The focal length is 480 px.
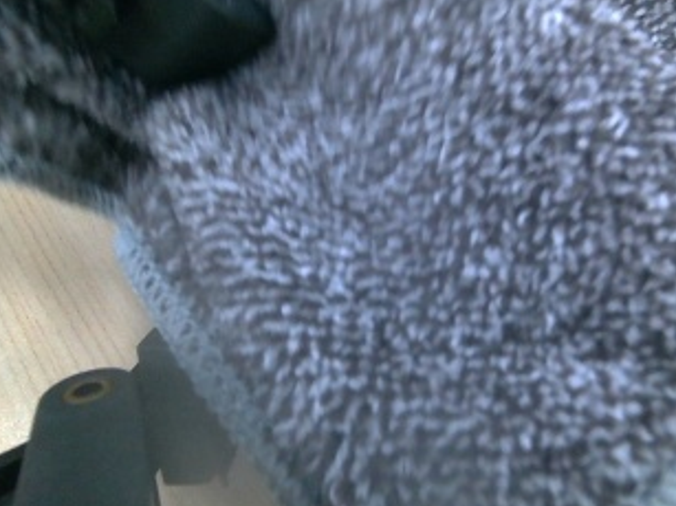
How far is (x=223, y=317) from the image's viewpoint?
58mm

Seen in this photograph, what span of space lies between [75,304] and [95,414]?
0.199ft

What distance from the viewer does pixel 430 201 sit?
64 millimetres

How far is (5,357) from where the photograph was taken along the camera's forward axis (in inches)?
4.53

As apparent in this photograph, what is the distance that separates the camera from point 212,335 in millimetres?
58

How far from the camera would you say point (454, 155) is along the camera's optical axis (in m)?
0.07

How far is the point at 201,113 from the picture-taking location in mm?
70

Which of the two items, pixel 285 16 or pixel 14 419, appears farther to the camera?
pixel 14 419

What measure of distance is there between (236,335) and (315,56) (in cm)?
4.3

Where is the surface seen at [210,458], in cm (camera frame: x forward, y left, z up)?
(9.5, 2.4, -4.0)

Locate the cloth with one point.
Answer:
(472, 267)

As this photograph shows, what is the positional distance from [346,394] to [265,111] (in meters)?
0.04

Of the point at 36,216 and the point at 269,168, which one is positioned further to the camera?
the point at 36,216

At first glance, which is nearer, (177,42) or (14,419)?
(177,42)

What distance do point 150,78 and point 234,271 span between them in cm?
2.9

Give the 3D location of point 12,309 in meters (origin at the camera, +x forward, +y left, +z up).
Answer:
(0.121, 0.077, -0.013)

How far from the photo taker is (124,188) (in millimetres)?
69

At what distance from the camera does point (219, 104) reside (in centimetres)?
7.1
